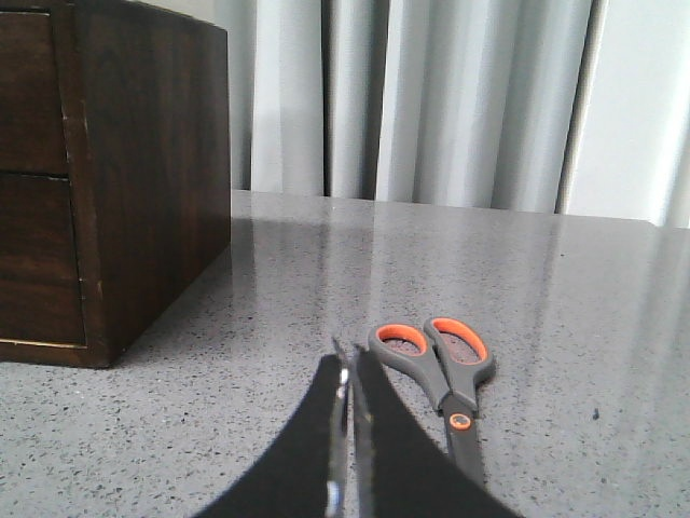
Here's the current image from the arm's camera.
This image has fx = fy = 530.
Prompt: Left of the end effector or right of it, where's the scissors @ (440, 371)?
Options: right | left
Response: right

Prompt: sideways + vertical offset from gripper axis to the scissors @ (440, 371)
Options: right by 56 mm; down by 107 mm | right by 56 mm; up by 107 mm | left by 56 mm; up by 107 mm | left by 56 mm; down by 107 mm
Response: right by 56 mm; down by 107 mm

